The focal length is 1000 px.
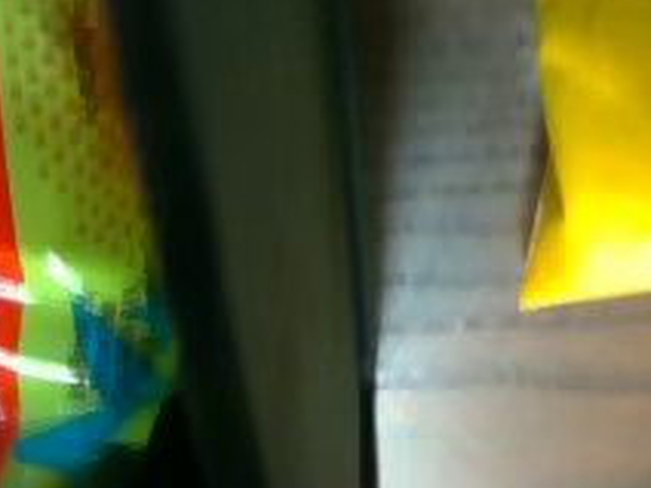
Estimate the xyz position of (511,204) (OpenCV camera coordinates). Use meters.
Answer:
(0.025, -0.005, 0.130)

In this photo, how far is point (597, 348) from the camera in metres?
0.145

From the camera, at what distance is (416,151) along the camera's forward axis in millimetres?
126

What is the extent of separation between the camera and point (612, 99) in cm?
9.7

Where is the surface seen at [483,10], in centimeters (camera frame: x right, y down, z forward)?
(1.9, -2.7, 11.4)

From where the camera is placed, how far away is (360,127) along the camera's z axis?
4.87 inches

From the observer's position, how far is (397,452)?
6.23 inches

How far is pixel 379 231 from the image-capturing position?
13.3 cm

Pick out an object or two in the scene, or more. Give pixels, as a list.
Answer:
- wall (222,69)

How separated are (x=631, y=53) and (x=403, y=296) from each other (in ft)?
0.185

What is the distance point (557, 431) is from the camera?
0.155m

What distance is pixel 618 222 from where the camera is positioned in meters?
0.106
